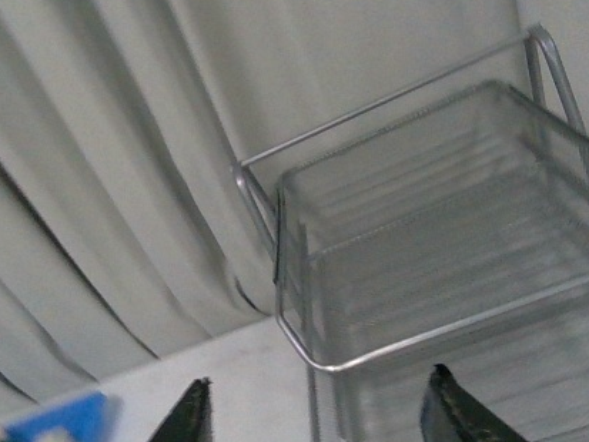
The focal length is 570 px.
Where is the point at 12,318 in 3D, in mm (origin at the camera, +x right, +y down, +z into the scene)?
(-367, 126, 702)

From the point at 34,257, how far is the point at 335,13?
44.4 centimetres

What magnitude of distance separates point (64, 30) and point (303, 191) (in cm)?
30.3

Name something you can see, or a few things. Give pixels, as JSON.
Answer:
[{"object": "rack", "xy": [459, 238]}]

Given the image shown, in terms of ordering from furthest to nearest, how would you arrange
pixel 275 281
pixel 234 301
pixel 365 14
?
1. pixel 234 301
2. pixel 365 14
3. pixel 275 281

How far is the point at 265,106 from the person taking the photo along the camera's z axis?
0.613m

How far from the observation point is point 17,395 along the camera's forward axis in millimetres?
782

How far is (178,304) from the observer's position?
28.63 inches

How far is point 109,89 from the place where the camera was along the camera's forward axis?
0.574 m

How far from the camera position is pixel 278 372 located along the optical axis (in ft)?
2.239

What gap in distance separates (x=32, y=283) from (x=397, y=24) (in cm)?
51.4

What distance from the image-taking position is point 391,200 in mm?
685

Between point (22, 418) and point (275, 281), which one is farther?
point (22, 418)

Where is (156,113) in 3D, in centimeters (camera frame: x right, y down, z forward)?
(-14.5, -11.2, 59.2)

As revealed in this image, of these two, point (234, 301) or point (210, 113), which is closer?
point (210, 113)

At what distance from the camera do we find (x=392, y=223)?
2.312 feet

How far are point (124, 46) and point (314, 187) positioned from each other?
0.844ft

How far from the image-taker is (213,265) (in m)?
0.710
